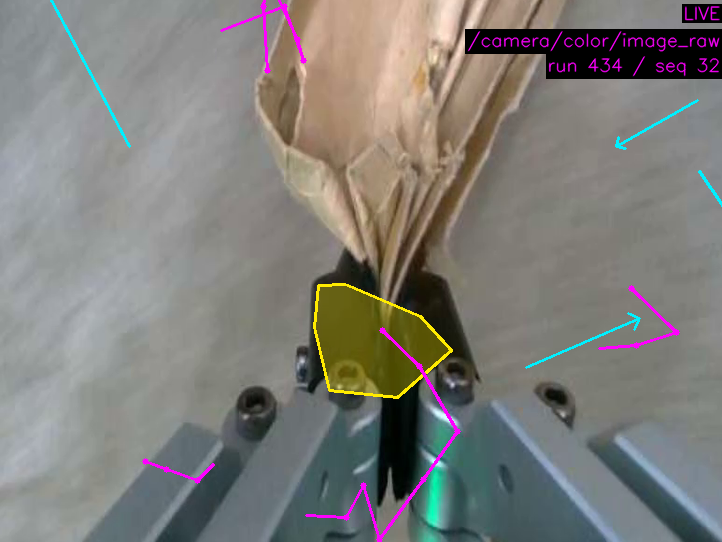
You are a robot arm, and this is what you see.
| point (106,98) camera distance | 26.8 cm. |
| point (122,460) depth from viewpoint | 25.6 cm. |
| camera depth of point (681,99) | 24.3 cm. |
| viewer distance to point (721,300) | 23.6 cm. |
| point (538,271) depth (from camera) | 24.4 cm. |
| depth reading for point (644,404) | 23.7 cm. |
